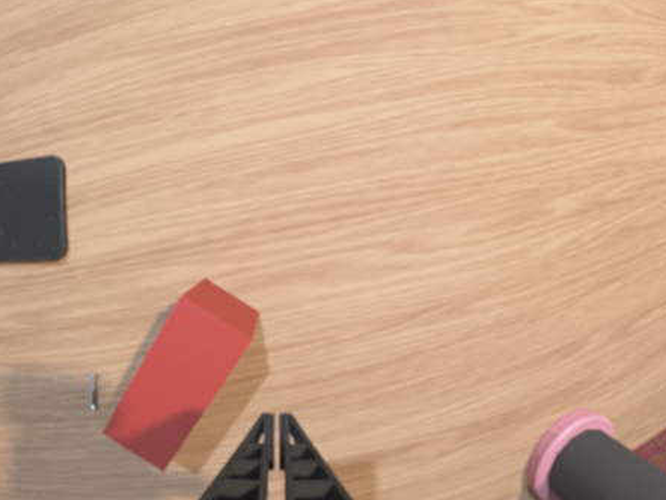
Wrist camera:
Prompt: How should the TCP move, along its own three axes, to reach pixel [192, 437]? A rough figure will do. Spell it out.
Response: sixty-four millimetres left / ninety-six millimetres down / one hundred fifty-five millimetres forward

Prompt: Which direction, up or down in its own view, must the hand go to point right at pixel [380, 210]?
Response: up

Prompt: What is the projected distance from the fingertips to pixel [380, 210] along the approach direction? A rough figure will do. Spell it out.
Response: one hundred fifty-two millimetres

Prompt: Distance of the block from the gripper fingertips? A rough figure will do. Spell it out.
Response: one hundred four millimetres

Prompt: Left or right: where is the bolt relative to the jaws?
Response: left

